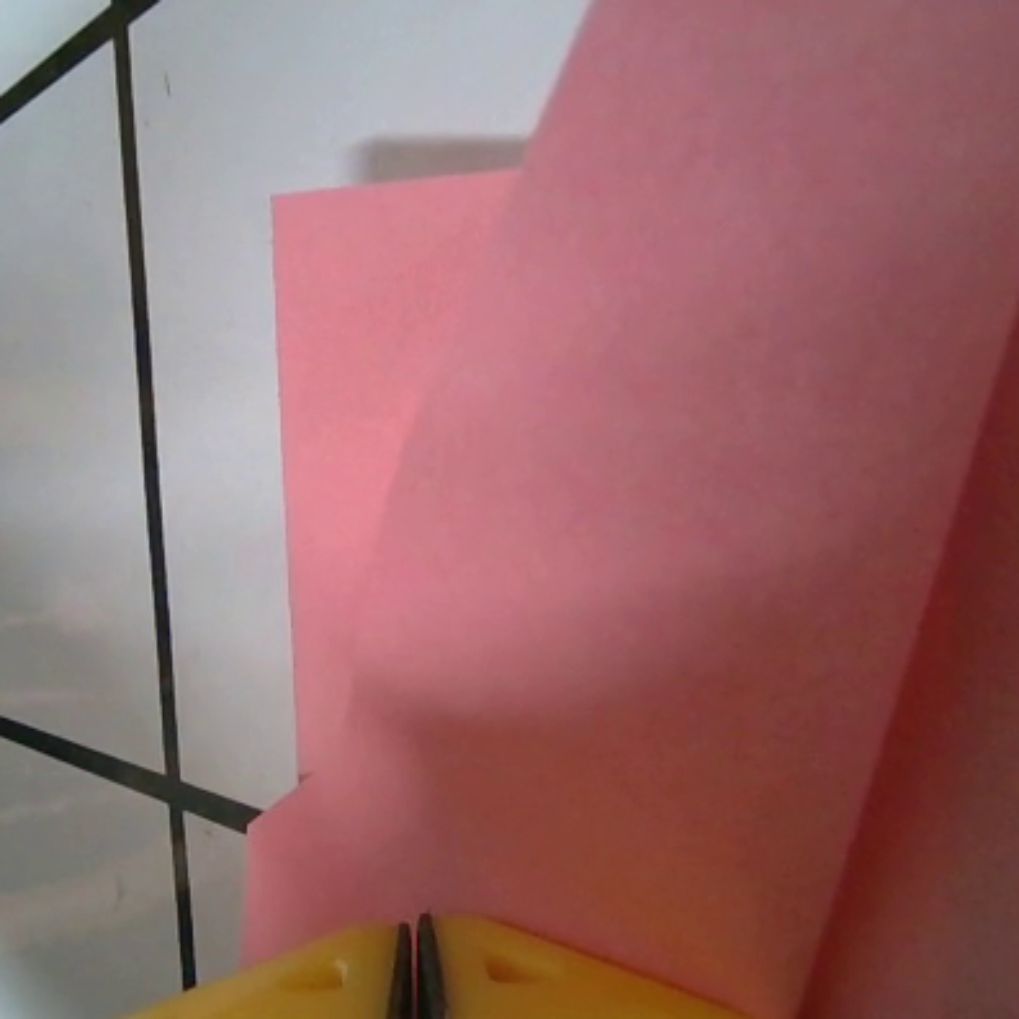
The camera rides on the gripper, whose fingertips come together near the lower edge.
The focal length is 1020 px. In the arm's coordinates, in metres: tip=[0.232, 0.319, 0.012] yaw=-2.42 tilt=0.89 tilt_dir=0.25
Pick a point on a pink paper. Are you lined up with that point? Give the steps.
Pink paper: pixel (737, 485)
Going straight down, the gripper lands at: (468, 951)
Offset right in the image ≈ 0.028 m
Offset up in the image ≈ 0.044 m
Image right, in the arm's axes = (cos(yaw), sin(yaw)) = (cos(-2.42), sin(-2.42)) = (-0.751, -0.661)
Image up, in the arm's axes = (-sin(yaw), cos(yaw)) = (0.661, -0.751)
Move = offset right × image right + offset up × image up = 0.028 × (-0.751, -0.661) + 0.044 × (0.661, -0.751) = (0.008, -0.052) m
Goal = tip + move = (0.232, 0.319) + (0.008, -0.052) = (0.240, 0.267) m
Distance to move = √(0.008² + (-0.052)²) = 0.053 m
Lined up (within 0.02 m)? 0.053 ≥ 0.02, so no
